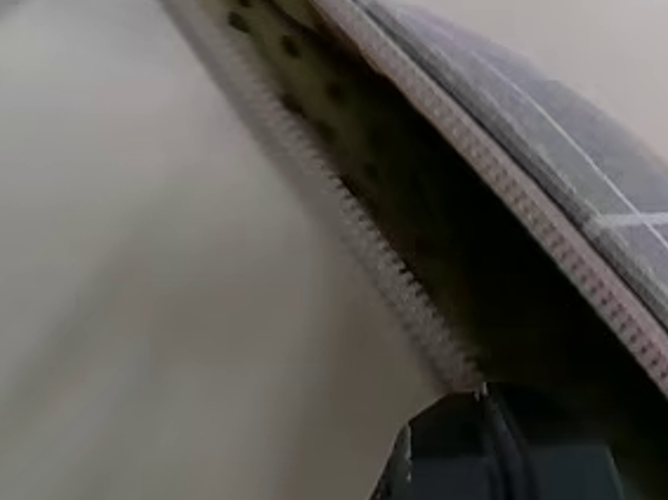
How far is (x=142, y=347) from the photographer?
0.197 metres

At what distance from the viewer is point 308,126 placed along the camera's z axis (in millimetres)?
103

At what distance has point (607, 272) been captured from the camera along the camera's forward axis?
0.259 feet

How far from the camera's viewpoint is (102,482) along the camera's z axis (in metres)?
0.175

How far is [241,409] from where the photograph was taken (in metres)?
0.186

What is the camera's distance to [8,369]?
194 millimetres

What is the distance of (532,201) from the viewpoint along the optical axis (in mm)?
81

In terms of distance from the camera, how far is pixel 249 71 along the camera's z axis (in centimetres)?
10.7

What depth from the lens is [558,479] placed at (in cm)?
6.8
